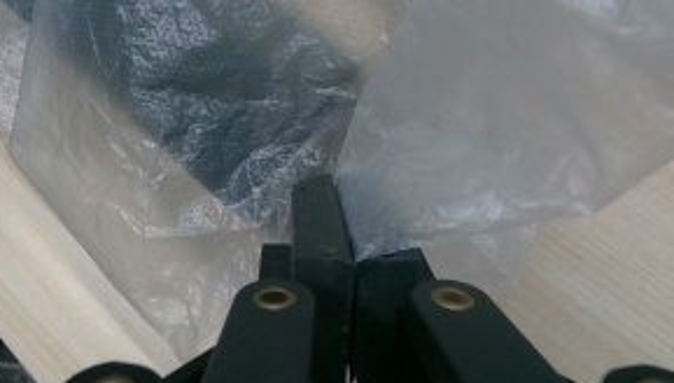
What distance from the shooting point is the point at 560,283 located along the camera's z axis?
16.1 centimetres

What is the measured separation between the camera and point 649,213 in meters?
0.163

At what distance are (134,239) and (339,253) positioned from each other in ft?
0.374

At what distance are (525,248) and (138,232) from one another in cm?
12.6

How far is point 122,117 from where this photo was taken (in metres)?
0.176

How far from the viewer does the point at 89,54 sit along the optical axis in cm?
17.8

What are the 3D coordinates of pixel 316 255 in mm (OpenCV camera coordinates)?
(-3, 10, 78)

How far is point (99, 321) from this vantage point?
0.170 meters

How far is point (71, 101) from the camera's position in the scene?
17.8 centimetres

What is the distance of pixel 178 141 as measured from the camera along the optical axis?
0.173 m

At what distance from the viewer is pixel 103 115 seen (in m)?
0.177

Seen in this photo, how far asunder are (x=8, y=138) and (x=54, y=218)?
1.52 inches

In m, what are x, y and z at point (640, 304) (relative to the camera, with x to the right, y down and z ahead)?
(0.088, 0.033, 0.157)

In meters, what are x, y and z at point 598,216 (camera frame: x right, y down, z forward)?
(0.081, 0.008, 0.165)

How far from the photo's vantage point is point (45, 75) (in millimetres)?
180

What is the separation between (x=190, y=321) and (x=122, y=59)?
96 mm

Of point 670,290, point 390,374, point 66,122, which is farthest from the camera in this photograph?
point 66,122

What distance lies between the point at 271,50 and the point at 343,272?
0.119 metres

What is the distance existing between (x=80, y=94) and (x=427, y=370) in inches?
6.51

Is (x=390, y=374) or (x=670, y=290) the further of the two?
(x=670, y=290)

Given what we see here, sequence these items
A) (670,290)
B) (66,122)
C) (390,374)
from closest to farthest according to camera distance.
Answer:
(390,374) → (670,290) → (66,122)

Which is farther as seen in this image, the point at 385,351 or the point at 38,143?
the point at 38,143

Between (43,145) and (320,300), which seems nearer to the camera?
(320,300)
